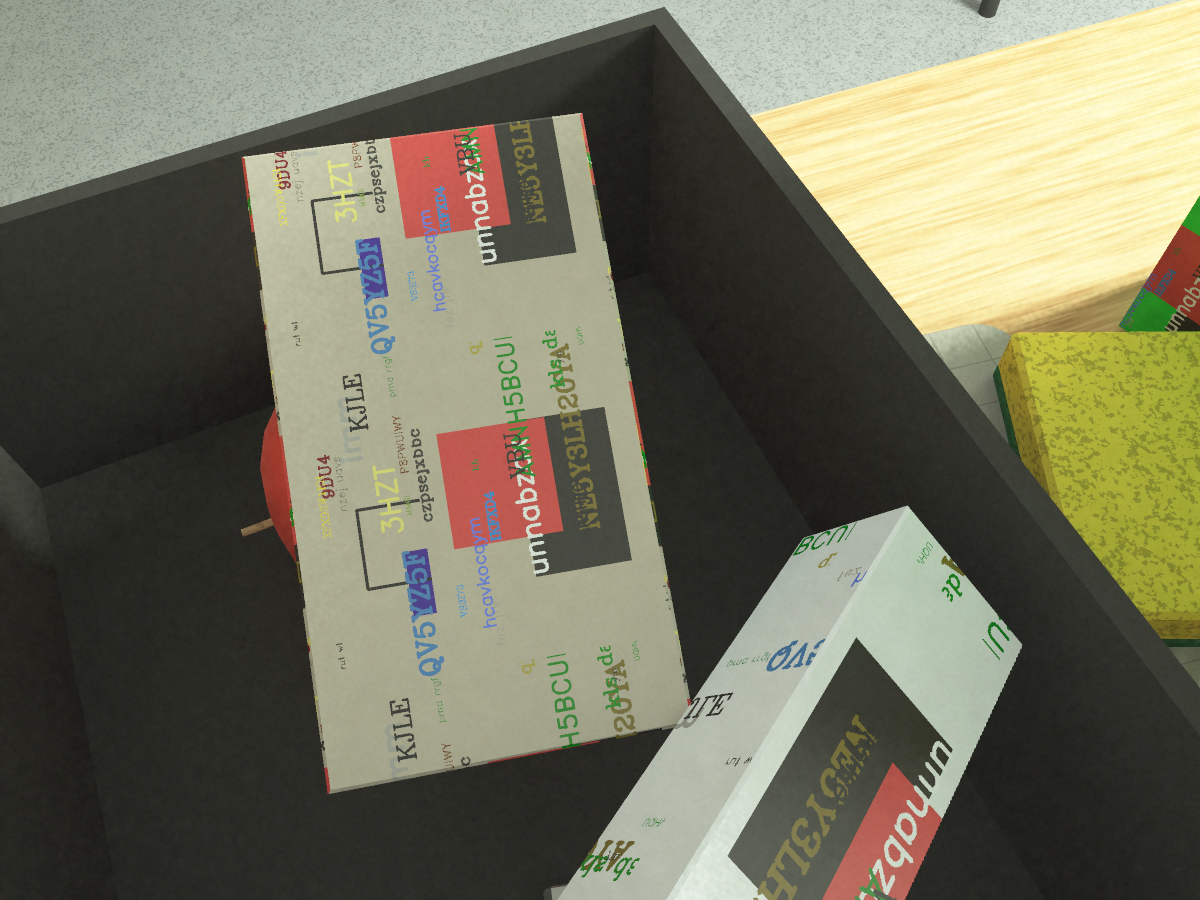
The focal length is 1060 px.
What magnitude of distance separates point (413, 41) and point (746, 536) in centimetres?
153.3

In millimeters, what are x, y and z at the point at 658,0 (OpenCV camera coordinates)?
(96, -740, 1741)

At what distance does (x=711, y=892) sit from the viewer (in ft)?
0.581

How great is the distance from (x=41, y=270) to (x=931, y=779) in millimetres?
281

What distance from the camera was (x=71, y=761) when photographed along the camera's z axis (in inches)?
12.46

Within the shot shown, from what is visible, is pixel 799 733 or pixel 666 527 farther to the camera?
pixel 666 527

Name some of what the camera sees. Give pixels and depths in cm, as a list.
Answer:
- box (461, 451): 23.2 cm

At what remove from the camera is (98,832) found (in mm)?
316

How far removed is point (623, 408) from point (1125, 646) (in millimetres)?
119

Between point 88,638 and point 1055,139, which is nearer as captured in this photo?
point 88,638

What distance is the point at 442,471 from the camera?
0.757 ft

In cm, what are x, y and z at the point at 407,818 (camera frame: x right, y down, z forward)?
(-5.9, 11.2, 32.2)

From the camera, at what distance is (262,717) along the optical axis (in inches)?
13.37

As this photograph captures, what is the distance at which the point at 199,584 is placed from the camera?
1.198 feet

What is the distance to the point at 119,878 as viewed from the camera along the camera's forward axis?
314mm

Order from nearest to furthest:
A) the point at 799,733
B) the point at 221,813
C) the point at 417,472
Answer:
1. the point at 799,733
2. the point at 417,472
3. the point at 221,813

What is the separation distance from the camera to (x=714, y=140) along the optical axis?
1.076 ft

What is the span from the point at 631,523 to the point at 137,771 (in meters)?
0.200
